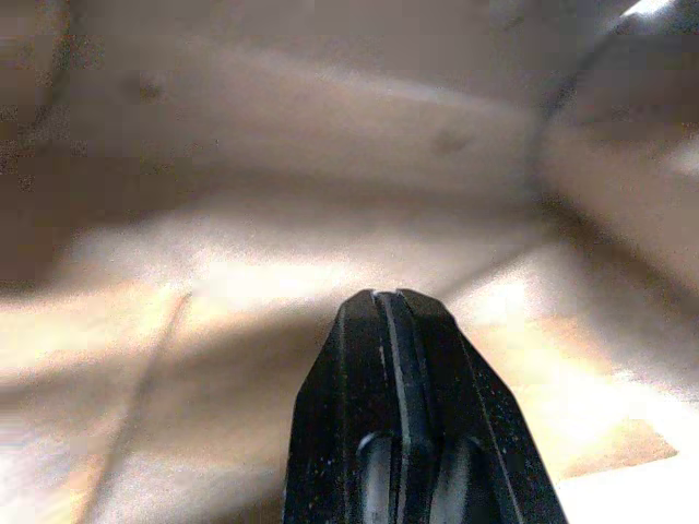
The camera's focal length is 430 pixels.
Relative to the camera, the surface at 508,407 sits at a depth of six centimetres.
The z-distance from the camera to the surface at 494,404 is six centimetres.
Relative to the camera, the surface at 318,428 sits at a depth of six centimetres.
